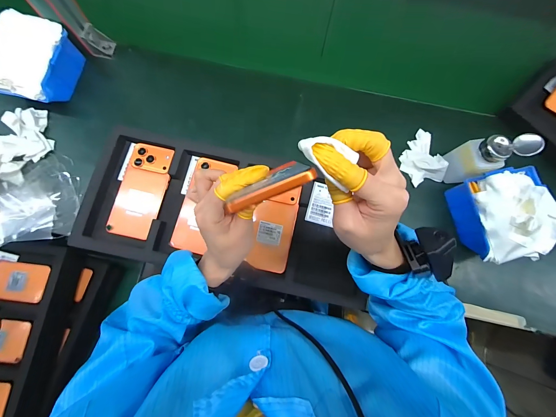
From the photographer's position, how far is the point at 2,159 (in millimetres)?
448

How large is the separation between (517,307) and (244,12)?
0.901 m

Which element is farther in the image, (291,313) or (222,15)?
(222,15)

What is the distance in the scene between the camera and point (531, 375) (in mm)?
915

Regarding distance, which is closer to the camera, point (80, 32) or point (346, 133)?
point (346, 133)

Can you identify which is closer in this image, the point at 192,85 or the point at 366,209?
the point at 366,209

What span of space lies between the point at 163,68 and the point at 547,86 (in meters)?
0.750

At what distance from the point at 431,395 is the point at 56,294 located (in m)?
0.656

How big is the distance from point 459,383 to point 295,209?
297mm

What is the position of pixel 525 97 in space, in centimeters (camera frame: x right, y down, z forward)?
(46.6, -20.9, 48.6)

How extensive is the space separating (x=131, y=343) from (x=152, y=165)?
0.280m

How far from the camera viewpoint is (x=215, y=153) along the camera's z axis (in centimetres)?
46.8

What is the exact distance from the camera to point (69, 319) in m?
0.556

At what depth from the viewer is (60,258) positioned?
0.532 metres

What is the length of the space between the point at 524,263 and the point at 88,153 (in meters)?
0.773

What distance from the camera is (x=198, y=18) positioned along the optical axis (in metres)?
0.676

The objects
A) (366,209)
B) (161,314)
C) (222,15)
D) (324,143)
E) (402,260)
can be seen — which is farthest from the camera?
(222,15)

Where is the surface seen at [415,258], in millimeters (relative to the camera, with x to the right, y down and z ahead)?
(143, 52, 268)

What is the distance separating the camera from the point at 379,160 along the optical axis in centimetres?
21.1

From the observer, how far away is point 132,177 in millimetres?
445

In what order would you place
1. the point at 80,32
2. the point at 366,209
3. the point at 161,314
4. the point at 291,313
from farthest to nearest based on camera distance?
1. the point at 80,32
2. the point at 291,313
3. the point at 161,314
4. the point at 366,209

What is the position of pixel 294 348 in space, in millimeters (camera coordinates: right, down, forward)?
(19, 160, 295)

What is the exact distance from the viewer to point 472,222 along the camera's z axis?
413mm
